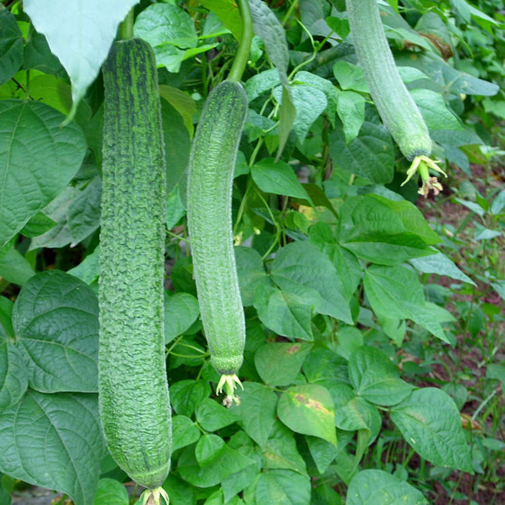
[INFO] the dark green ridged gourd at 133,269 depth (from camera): 0.74 m
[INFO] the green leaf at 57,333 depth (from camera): 0.96 m
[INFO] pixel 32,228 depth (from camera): 1.03 m
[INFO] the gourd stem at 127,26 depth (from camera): 0.76 m
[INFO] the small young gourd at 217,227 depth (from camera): 0.76 m
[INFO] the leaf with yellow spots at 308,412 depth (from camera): 1.14 m
